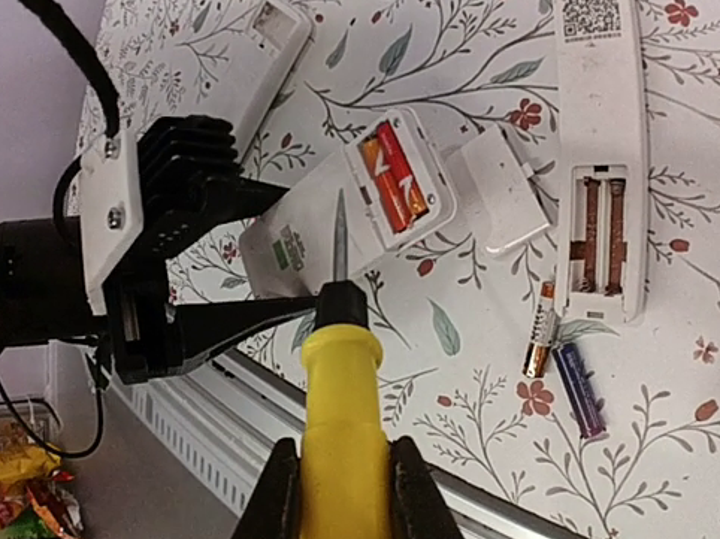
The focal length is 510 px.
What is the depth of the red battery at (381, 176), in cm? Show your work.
Actual size ≈ 4.2 cm
Edge pixels: (365, 140), (405, 229)
Size in pixels = sqrt((405 - 365)^2 + (229 - 140)^2) = 98 px
Depth = focal length * actual size / size in pixels = 510 * 4.2 / 98 = 21.9 cm
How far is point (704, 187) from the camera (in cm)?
17.0
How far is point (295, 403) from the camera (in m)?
0.312
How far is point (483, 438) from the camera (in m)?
0.225
